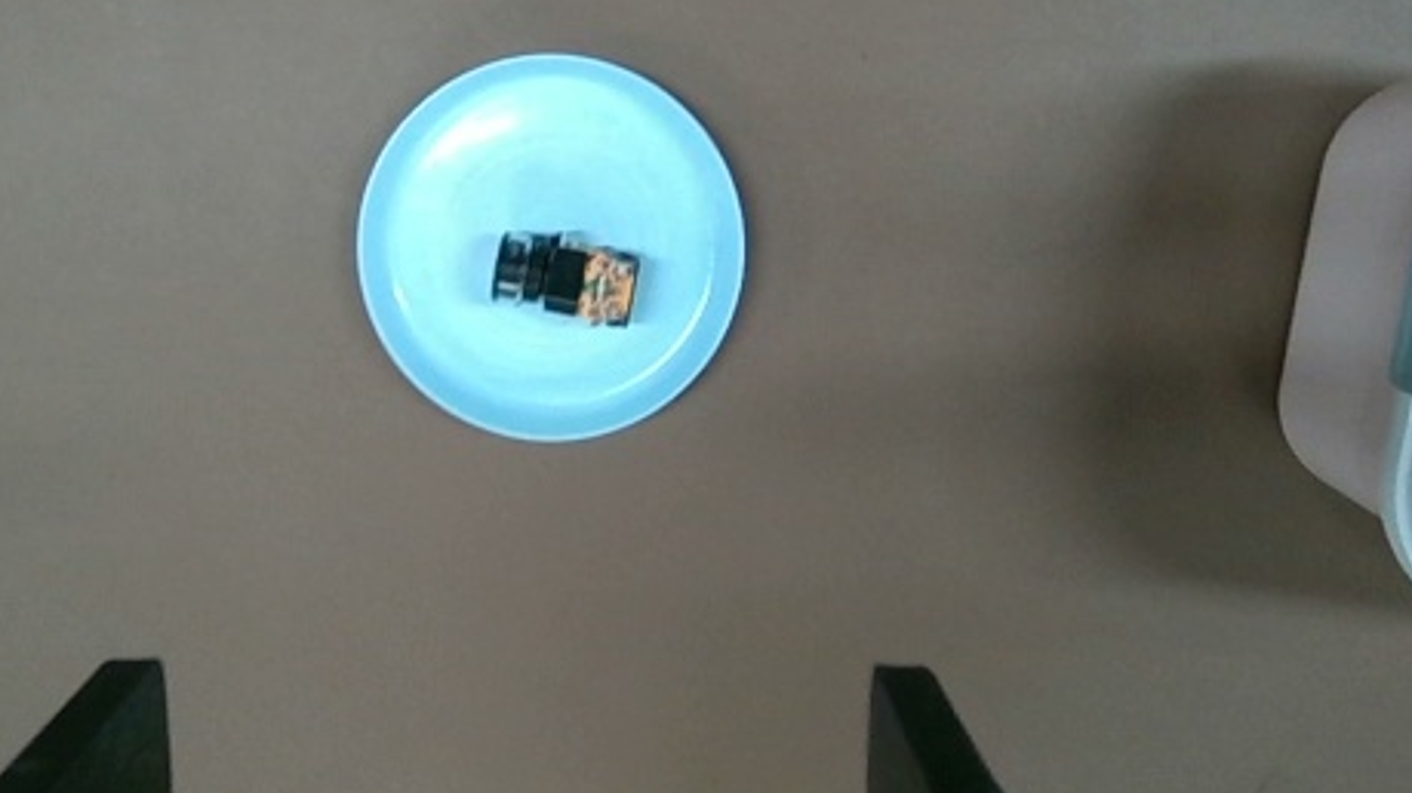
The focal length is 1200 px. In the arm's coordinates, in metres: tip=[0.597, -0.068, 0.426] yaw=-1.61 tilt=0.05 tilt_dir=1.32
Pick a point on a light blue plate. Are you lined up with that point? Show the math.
Light blue plate: pixel (533, 142)
Going straight down, the gripper lands at: (619, 340)
Gap right in the picture ≈ -0.039 m
Gap up in the picture ≈ 0.097 m
Picture right, in the arm's axes = (cos(yaw), sin(yaw)) = (cos(-1.61), sin(-1.61)) = (-0.039, -0.999)
Picture up, in the arm's axes = (-sin(yaw), cos(yaw)) = (0.999, -0.039)
Move = gap right · picture right + gap up · picture up = -0.039 · (-0.039, -0.999) + 0.097 · (0.999, -0.039) = (0.098, 0.035) m
Target = tip + move = (0.597, -0.068) + (0.098, 0.035) = (0.695, -0.033) m
Length of the move = √(0.098² + 0.035²) = 0.104 m
Lined up (within 0.02 m)? 0.104 ≥ 0.02, so no
